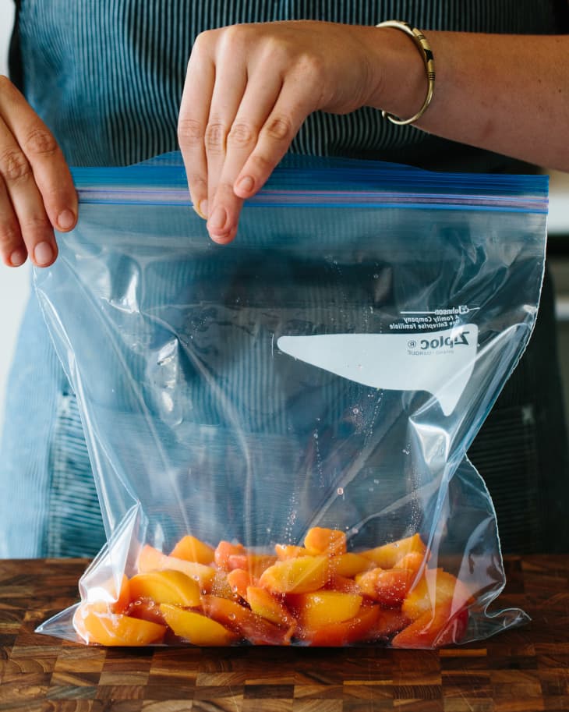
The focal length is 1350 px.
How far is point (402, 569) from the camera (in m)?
0.737
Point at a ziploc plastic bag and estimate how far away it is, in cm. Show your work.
Position in the image: (292, 400)
Opposite edges: (206, 642), (378, 166)
Span in pixels = sqrt((378 - 206)^2 + (642 - 166)^2) = 506 px
True span ≈ 27.6 cm
Depth = focal length * true span / span in pixels = 1350 * 27.6 / 506 = 73.6 cm
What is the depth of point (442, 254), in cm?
73.4
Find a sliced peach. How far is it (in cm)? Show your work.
Position in the image: (115, 628)
Opposite edges: (73, 621), (163, 636)
Span in pixels = sqrt((163 - 73)^2 + (636 - 621)^2) = 91 px
True span ≈ 4.9 cm
Depth = focal length * true span / span in pixels = 1350 * 4.9 / 91 = 72.7 cm
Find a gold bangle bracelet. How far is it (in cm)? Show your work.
Position in the image: (426, 61)
Opposite edges: (408, 23), (416, 120)
Span in pixels = sqrt((416 - 408)^2 + (120 - 23)^2) = 97 px
True span ≈ 5.3 cm
Depth = focal length * true span / span in pixels = 1350 * 5.3 / 97 = 73.8 cm
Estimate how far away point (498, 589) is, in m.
0.766
